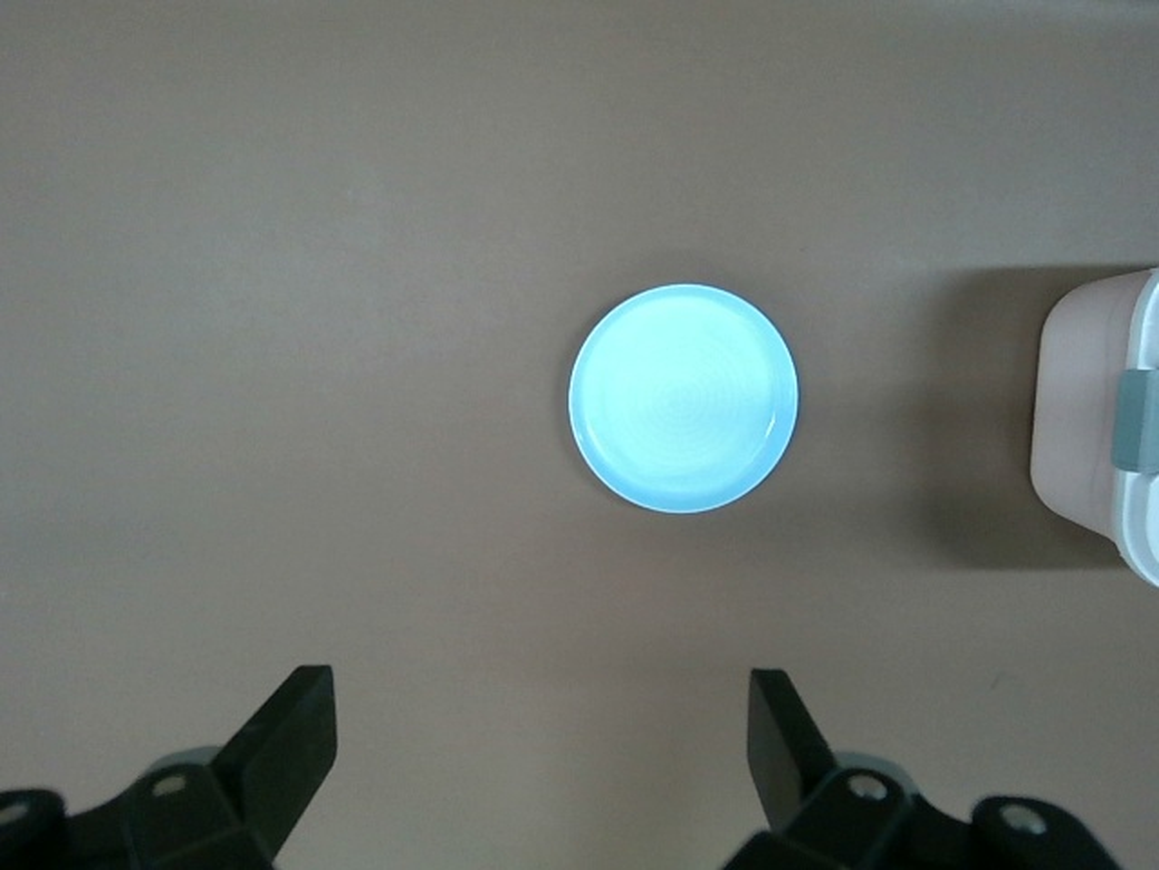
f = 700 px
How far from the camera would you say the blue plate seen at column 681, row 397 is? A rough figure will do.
58 cm
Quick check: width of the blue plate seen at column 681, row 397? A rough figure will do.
19 cm
